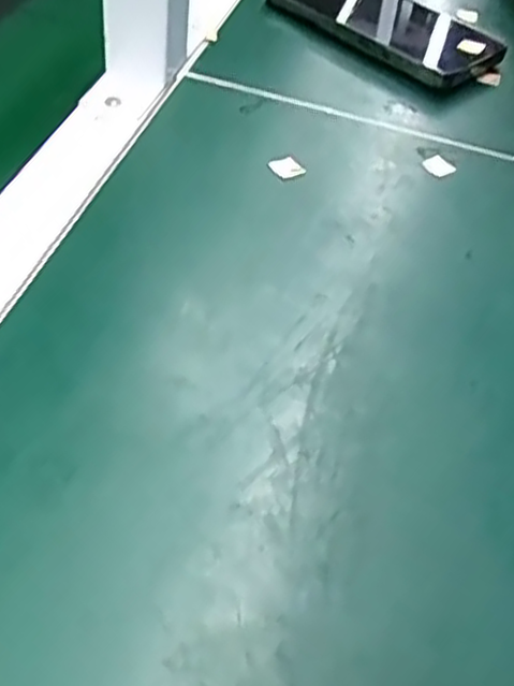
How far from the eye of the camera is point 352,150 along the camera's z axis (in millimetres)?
450

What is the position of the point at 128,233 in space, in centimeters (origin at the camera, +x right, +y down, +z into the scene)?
(-6.6, -5.6, 38.4)

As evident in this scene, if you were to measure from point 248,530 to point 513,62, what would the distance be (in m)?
0.42

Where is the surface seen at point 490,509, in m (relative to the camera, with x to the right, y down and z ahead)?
(0.094, 0.067, 0.300)

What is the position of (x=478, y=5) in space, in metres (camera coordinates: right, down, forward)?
(0.176, -0.267, 0.632)

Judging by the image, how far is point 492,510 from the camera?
0.30 meters

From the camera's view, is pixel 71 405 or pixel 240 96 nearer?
pixel 71 405

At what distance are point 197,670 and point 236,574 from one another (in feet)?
0.12

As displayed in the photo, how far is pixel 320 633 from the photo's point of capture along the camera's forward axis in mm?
246

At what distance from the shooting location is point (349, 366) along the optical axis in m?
0.33

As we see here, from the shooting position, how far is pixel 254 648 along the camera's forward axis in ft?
0.78

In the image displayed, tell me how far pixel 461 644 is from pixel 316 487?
0.08 metres

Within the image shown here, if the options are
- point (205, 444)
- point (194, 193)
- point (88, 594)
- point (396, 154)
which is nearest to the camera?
point (88, 594)

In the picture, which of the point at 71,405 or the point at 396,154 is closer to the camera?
the point at 71,405

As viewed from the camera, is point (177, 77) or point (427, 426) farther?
point (177, 77)

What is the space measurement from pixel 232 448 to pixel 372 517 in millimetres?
61

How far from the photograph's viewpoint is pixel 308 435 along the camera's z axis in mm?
303

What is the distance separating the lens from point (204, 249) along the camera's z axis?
0.38m

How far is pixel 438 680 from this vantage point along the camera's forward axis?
0.24m

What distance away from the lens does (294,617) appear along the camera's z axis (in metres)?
0.25

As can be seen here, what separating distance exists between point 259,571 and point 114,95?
0.31 meters

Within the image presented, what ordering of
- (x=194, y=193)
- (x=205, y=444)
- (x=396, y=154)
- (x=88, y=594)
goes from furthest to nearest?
(x=396, y=154) → (x=194, y=193) → (x=205, y=444) → (x=88, y=594)

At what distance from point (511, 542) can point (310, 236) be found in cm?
17.8
